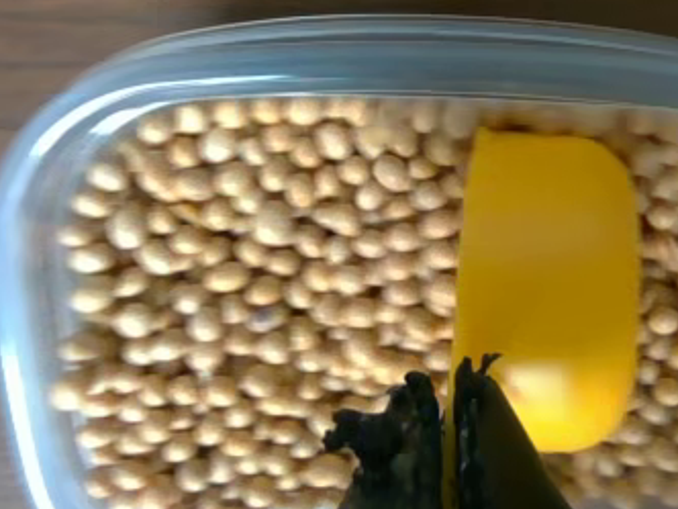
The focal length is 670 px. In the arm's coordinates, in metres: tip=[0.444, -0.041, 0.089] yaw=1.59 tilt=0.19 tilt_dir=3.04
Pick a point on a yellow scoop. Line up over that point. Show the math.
Yellow scoop: pixel (550, 223)
Going straight down, the gripper lands at: (420, 321)
Error right in the image ≈ 0.023 m
Error up in the image ≈ 0.024 m
Image right, in the arm's axes = (cos(yaw), sin(yaw)) = (cos(1.59), sin(1.59)) = (-0.019, 1.000)
Image up, in the arm's axes = (-sin(yaw), cos(yaw)) = (-1.000, -0.019)
Move = error right × image right + error up × image up = 0.023 × (-0.019, 1.000) + 0.024 × (-1.000, -0.019) = (-0.024, 0.023) m
New position = tip + move = (0.444, -0.041) + (-0.024, 0.023) = (0.420, -0.018) m
Distance to move = √((-0.024)² + 0.023²) = 0.033 m
Lined up already (within 0.02 m)? 0.033 ≥ 0.02, so no
